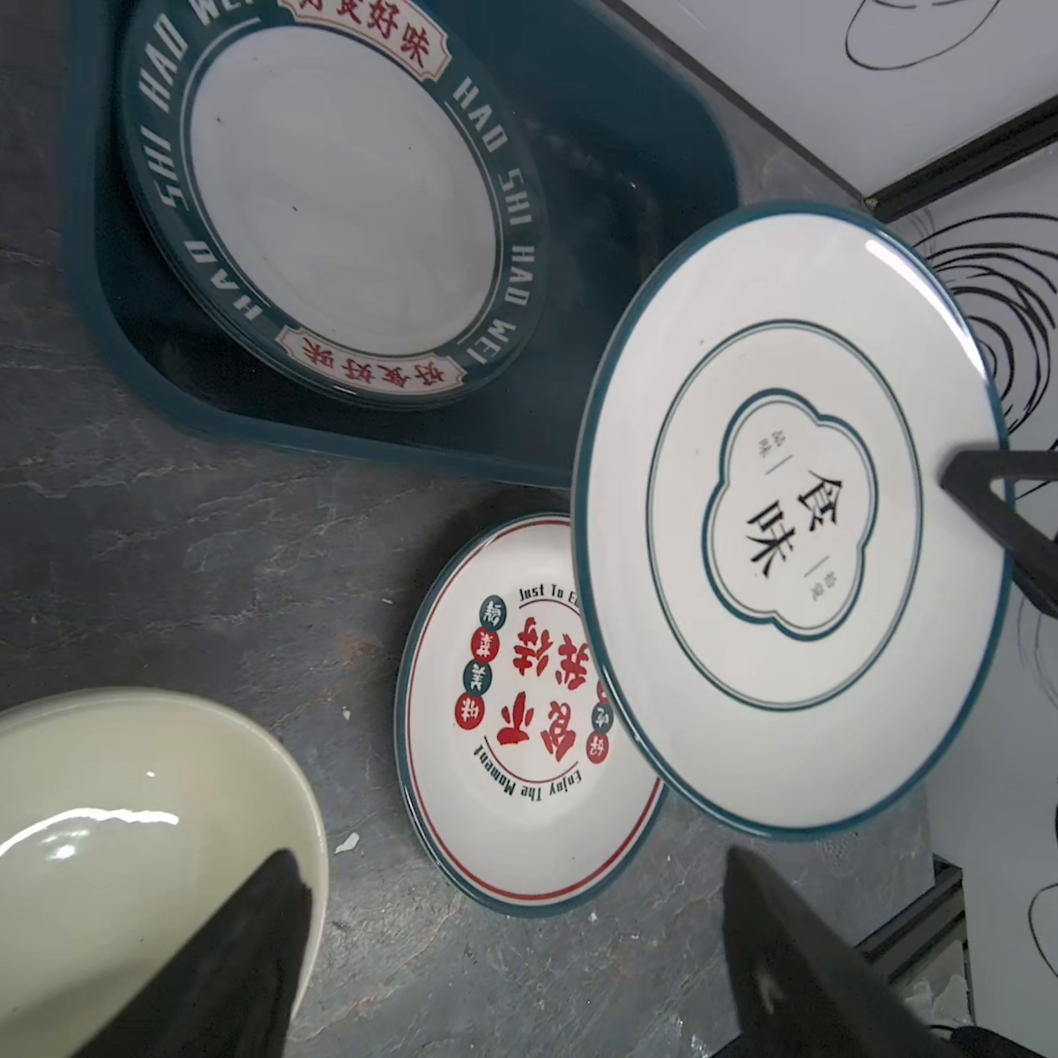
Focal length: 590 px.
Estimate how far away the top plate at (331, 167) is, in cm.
28.8
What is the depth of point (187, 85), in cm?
24.1
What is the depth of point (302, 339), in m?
0.254
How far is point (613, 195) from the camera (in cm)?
41.0
